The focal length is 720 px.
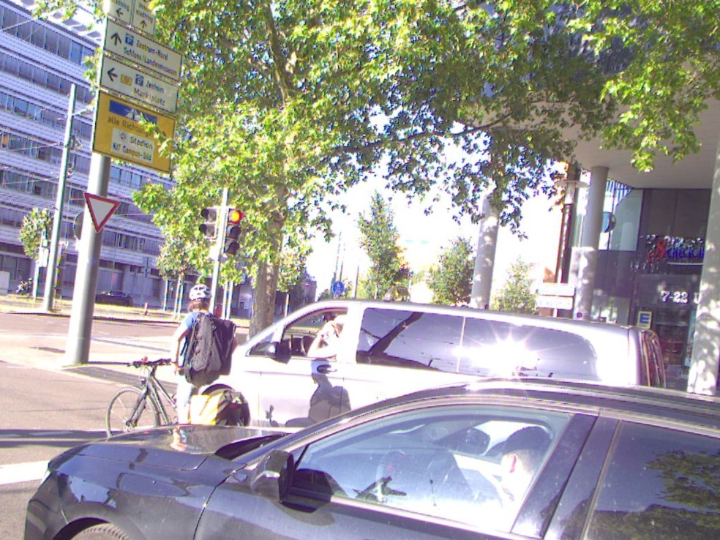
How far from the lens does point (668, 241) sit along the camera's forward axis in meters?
36.6

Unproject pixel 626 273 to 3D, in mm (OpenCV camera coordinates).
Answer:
(14134, 252, 39606)

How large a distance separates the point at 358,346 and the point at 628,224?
36.9 m

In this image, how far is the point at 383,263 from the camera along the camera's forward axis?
37540 millimetres

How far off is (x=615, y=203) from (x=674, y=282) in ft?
23.9

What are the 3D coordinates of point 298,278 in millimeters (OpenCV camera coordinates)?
(-4375, 610, 49948)

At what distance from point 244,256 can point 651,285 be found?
26192 mm

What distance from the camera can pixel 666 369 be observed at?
7336 mm

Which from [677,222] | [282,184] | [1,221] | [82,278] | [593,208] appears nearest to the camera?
[282,184]

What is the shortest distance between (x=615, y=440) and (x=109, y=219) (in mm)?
13964

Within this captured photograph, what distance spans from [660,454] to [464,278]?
140 feet

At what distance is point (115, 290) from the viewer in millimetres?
77761

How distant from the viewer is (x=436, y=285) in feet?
154

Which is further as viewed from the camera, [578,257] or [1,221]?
[1,221]

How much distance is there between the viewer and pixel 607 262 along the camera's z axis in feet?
132

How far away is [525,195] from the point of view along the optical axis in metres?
23.2

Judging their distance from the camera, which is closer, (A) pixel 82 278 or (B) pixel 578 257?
(B) pixel 578 257

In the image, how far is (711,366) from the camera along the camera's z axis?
23377mm

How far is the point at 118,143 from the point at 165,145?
960mm

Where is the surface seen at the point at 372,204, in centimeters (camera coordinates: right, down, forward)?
(61, -333, 3910)

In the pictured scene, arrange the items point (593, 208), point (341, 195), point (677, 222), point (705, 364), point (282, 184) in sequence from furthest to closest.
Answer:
1. point (677, 222)
2. point (593, 208)
3. point (705, 364)
4. point (341, 195)
5. point (282, 184)

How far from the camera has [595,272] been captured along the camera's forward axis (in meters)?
35.9

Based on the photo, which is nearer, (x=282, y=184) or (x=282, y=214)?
(x=282, y=184)
